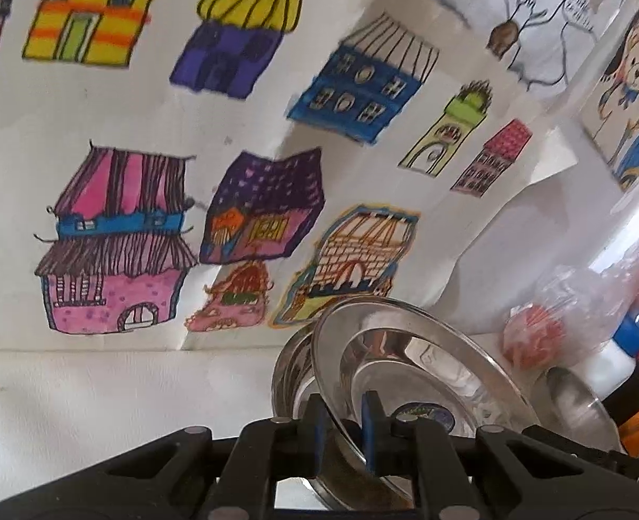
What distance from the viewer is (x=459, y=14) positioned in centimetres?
15.1

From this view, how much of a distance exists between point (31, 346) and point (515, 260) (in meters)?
0.395

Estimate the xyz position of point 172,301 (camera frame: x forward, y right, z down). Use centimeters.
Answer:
(20.3, -8.0, 2.1)

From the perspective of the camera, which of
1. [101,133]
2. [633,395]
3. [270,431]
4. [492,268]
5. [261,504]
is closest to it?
[261,504]

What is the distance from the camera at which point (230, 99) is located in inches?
5.60

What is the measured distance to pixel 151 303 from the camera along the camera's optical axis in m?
0.198

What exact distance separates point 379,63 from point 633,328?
41.4cm

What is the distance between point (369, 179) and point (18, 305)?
19.5cm

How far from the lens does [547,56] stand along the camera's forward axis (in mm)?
185

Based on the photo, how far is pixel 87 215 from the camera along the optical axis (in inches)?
5.76

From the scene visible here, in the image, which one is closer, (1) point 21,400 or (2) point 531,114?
(1) point 21,400

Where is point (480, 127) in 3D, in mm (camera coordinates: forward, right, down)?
(209, 93, -80)

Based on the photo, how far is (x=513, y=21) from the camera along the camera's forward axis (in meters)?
0.161

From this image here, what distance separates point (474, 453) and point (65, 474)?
175mm

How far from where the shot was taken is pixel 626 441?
0.557 m

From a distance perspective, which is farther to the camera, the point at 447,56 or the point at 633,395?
the point at 633,395

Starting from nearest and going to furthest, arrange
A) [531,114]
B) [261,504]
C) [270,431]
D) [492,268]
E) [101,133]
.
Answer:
[261,504]
[270,431]
[101,133]
[531,114]
[492,268]

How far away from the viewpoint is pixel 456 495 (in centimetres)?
5.9

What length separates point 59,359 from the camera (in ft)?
0.583

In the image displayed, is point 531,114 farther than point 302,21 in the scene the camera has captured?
Yes

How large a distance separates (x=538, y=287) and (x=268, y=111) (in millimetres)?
366

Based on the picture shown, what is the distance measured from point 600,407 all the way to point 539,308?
13.4 cm

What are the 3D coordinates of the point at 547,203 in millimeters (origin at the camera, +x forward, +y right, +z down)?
(305, 200, -55)
